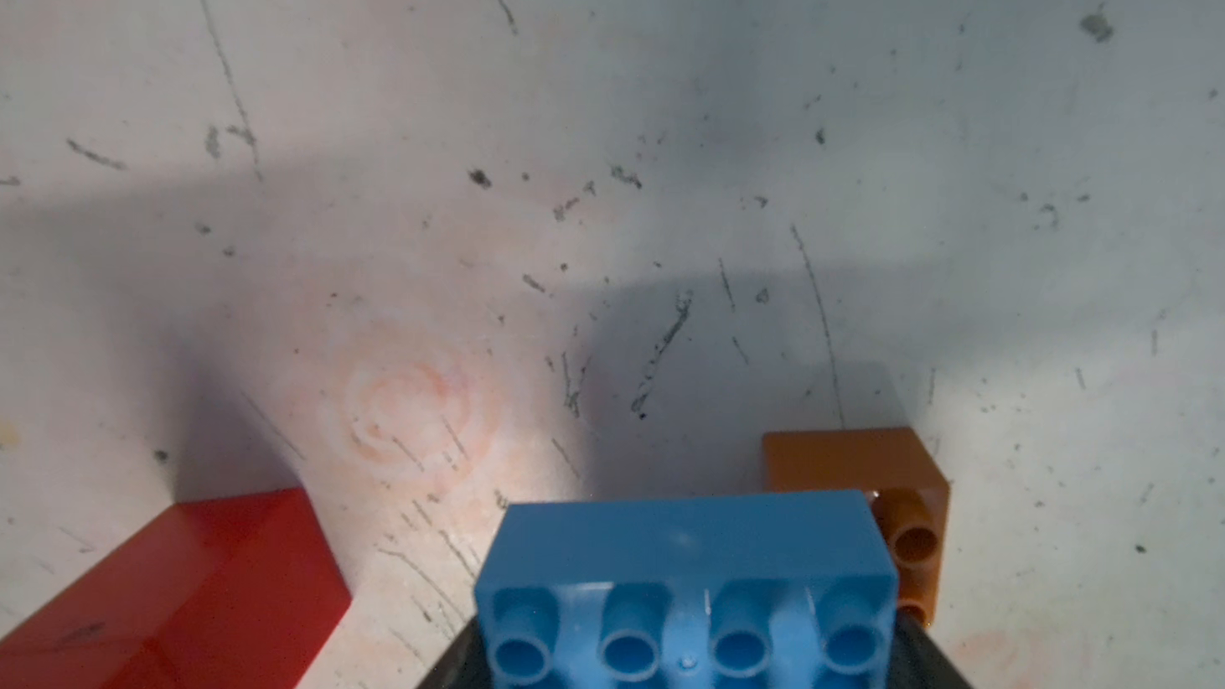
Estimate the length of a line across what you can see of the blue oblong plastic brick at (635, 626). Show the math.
Physical size ≈ 5.9 cm
Edges: (484, 632), (892, 618)
Apparent size = sqrt((892 - 484)^2 + (632 - 618)^2) = 408 px
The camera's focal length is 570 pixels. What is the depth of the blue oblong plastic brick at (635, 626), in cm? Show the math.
Distance = focal length * physical size / apparent size = 570 * 5.9 / 408 = 8.2 cm
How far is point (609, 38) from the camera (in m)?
0.10
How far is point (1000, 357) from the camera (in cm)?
11.4
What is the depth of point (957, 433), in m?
0.12
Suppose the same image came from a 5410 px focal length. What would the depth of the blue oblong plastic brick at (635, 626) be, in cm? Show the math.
Distance = focal length * physical size / apparent size = 5410 * 5.9 / 408 = 78.2 cm
